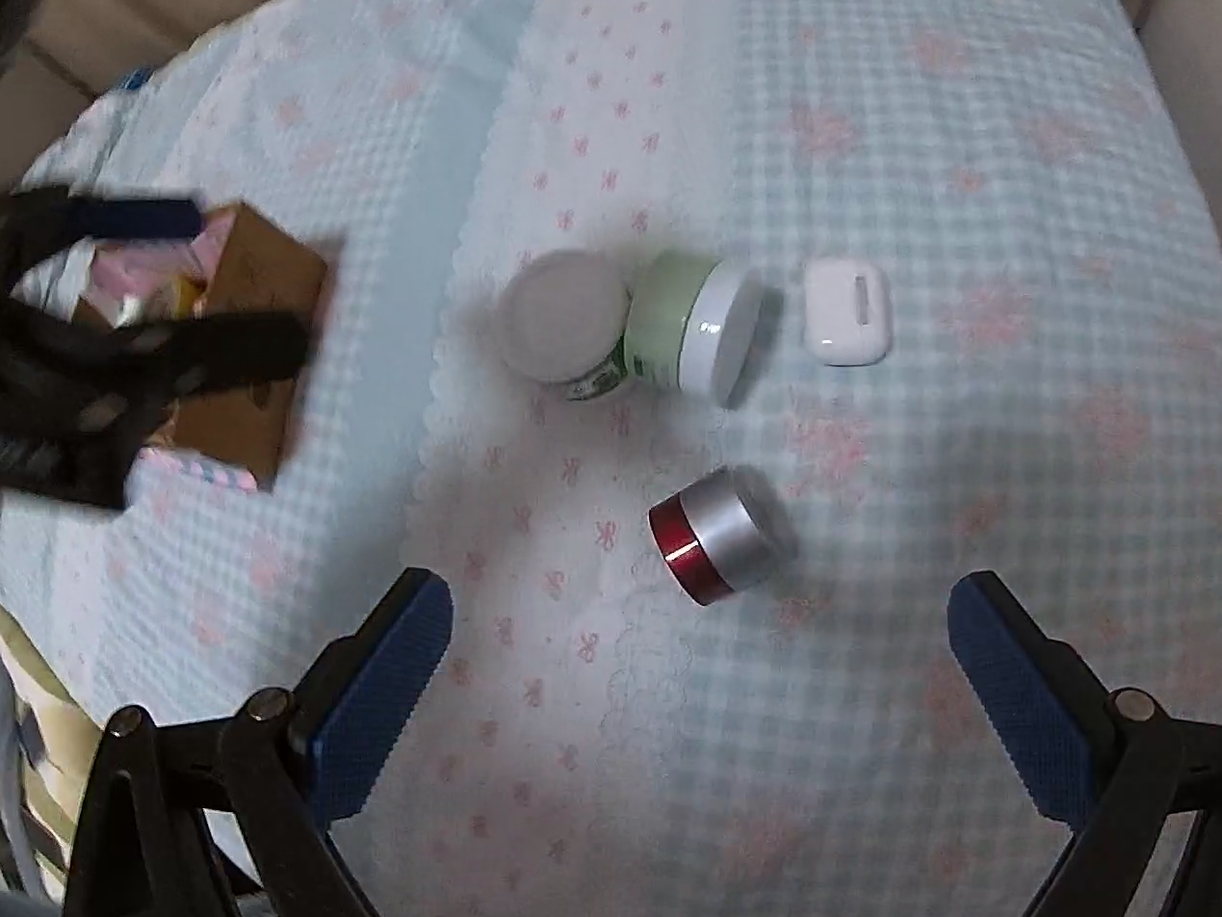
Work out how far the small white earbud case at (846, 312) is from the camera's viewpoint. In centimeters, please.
28.5 cm
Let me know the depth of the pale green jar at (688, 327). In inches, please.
9.8 in
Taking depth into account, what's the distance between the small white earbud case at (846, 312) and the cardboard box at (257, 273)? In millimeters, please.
366 mm
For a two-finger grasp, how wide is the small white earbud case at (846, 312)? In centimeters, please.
4.4 cm
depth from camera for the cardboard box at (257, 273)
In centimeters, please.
30.4 cm
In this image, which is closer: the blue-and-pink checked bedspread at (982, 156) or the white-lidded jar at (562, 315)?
the white-lidded jar
